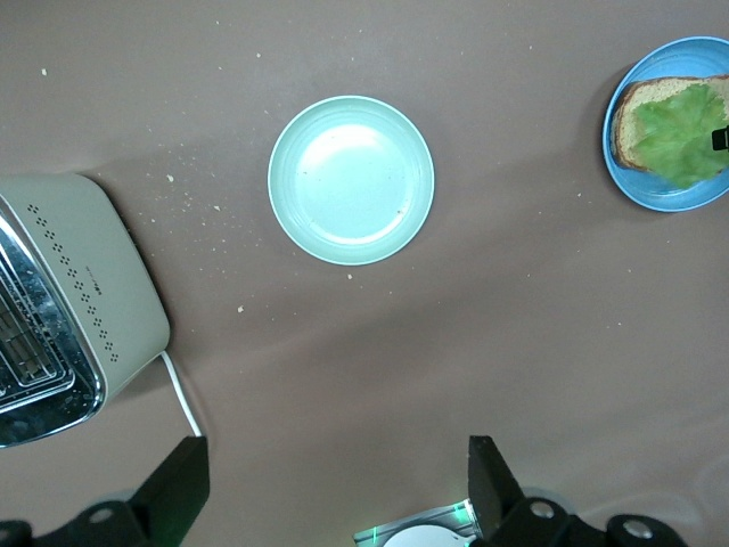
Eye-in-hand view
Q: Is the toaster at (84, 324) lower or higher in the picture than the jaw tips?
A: Higher
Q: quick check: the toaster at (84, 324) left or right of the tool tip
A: left
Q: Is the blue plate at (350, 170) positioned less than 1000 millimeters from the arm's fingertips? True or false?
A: True
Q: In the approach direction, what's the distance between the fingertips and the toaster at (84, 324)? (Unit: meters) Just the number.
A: 0.247
